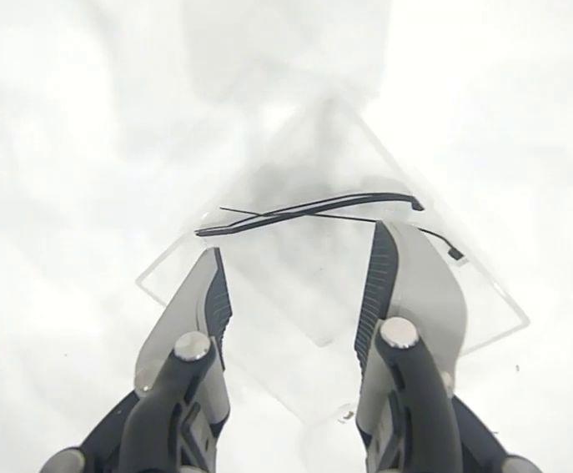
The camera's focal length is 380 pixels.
checking depth order, point <158, 261> or point <329, 27> nearer the camera? Point <329, 27>.
What's farther from the viewpoint: point <500, 211> or point <440, 410>? Point <500, 211>.
I need to know if point <561, 294> is closer than 2.6 inches to the camera. No.
Estimate depth: point <392, 413>. 2.8 inches.
